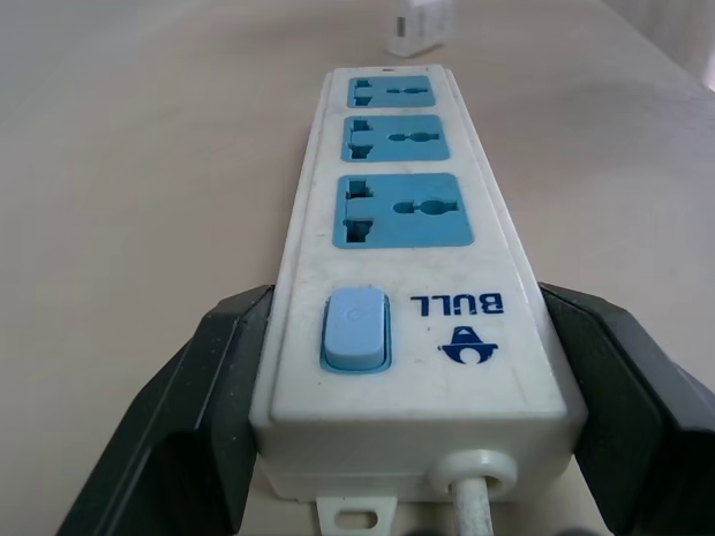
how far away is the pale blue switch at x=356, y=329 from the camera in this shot Its depth is about 8 centimeters.
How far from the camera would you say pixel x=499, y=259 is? 10 centimeters from the camera.
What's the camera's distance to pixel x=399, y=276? Roughly 10 centimeters from the viewpoint.
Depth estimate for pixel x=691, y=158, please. I'd say 19 centimeters.
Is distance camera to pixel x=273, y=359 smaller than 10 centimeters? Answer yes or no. yes
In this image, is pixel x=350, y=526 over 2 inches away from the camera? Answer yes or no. yes
